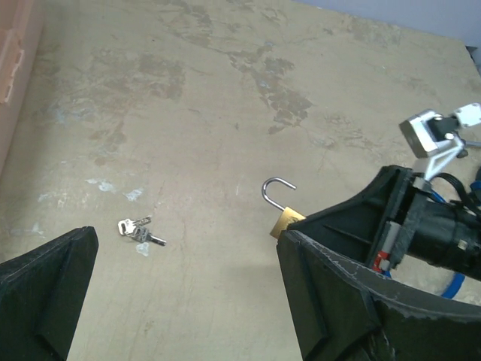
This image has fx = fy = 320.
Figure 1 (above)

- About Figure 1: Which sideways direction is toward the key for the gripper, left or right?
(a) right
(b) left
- (b)
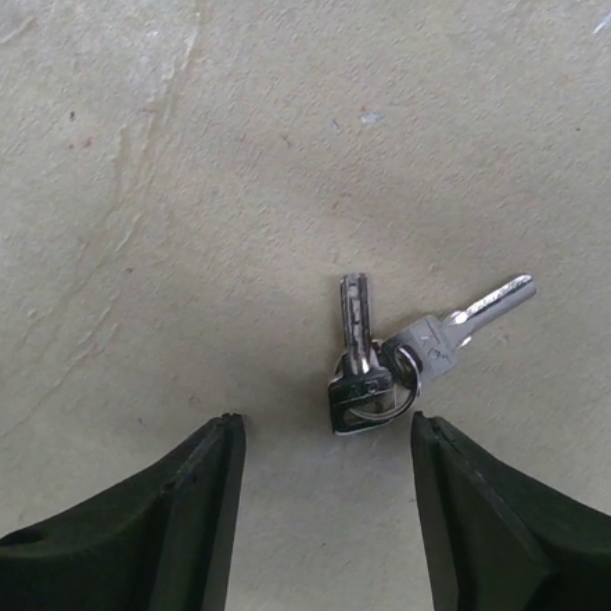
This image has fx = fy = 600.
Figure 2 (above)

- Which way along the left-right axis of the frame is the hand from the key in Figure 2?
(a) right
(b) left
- (b)
